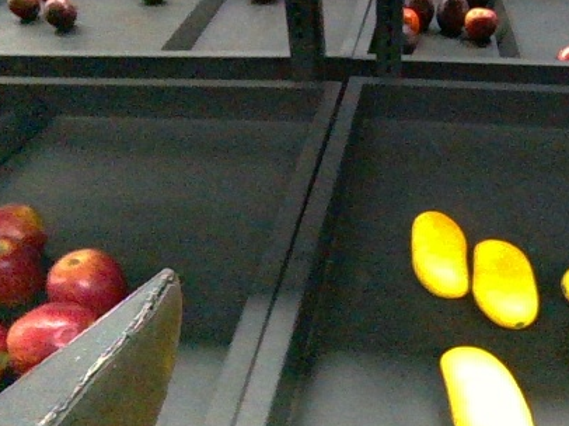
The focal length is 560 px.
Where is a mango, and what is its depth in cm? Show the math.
Location: (488, 407)
Edge pixels: (451, 418), (526, 400)
Size in the image = √((526 − 451)² + (418 − 400)²) = 77 px
Real size ≈ 6.5 cm
Distance = focal length × real size / size in the image = 560 × 6.5 / 77 = 47.3 cm
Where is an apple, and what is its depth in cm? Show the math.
Location: (6, 272)
Edge pixels: (5, 237), (5, 306)
Size in the image = 306 − 237 = 69 px
Real size ≈ 7.4 cm
Distance = focal length × real size / size in the image = 560 × 7.4 / 69 = 60.1 cm
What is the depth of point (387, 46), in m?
0.888
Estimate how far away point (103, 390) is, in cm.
7.4
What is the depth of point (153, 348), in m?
0.087
